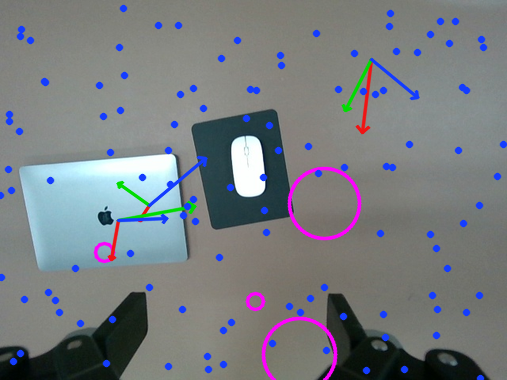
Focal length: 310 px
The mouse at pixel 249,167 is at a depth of 56.8 centimeters.
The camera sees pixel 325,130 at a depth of 58.0 centimeters.
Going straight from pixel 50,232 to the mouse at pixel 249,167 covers 41.6 centimeters.
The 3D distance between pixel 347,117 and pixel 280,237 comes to 26.4 centimeters.
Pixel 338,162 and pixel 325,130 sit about 6.7 centimeters from each other.
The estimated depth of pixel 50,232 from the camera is 60.0 centimeters.
